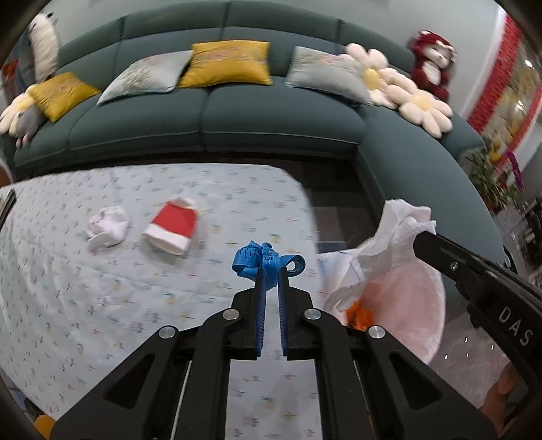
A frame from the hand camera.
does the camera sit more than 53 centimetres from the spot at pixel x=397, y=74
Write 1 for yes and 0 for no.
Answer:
1
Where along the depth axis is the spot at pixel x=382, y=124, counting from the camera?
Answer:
81.5 centimetres
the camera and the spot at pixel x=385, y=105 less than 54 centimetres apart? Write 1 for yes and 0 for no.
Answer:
0
